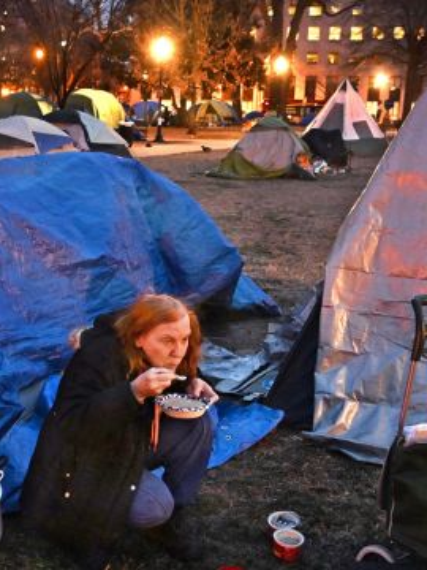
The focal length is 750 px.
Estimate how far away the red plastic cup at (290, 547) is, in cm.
325.2
